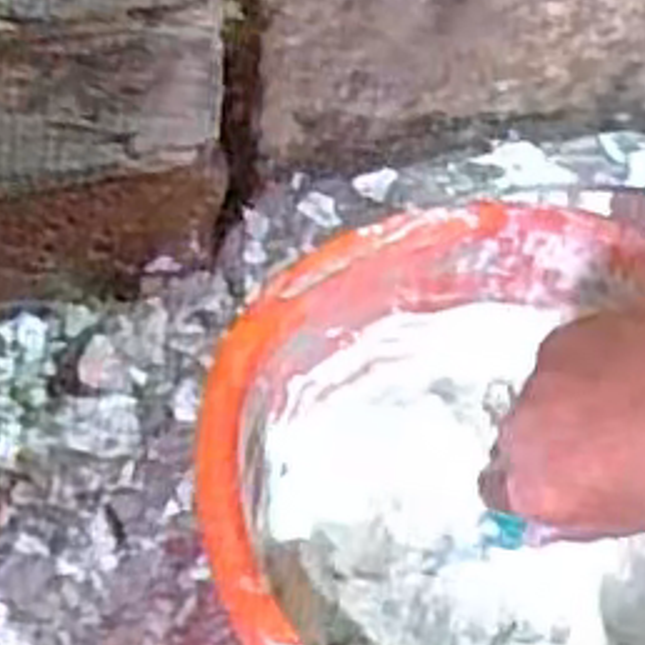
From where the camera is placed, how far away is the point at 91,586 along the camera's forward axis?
0.64m

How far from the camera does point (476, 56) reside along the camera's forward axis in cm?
72.8

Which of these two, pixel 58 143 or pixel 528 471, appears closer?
pixel 528 471

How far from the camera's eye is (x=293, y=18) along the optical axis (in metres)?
0.67

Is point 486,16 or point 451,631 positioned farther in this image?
point 486,16

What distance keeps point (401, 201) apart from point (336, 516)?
0.793 feet

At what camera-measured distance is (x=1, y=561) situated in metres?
0.65

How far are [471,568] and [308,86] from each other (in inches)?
10.48

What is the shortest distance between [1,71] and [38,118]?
0.116ft

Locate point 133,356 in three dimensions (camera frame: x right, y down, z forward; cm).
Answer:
(-9.0, 1.6, 69.5)

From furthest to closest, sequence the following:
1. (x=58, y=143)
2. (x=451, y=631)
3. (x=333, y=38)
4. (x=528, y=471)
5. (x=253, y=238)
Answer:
(x=253, y=238) > (x=333, y=38) > (x=58, y=143) > (x=451, y=631) > (x=528, y=471)

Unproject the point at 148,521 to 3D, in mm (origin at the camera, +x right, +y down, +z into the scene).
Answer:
(-79, 90, 661)

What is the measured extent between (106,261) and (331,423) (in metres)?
0.15

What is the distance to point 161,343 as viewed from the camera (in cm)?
70.4

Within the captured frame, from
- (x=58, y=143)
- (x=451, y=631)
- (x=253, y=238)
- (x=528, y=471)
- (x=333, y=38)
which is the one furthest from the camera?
(x=253, y=238)

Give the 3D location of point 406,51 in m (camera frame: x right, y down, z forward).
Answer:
(0.042, -0.135, 0.709)

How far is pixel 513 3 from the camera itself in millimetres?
703

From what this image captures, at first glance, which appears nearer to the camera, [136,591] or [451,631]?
[451,631]

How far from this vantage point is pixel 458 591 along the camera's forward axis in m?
0.57

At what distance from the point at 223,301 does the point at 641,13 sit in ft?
0.86

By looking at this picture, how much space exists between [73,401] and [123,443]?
0.03 meters

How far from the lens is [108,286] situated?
0.71 m

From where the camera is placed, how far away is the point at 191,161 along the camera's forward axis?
0.66 metres
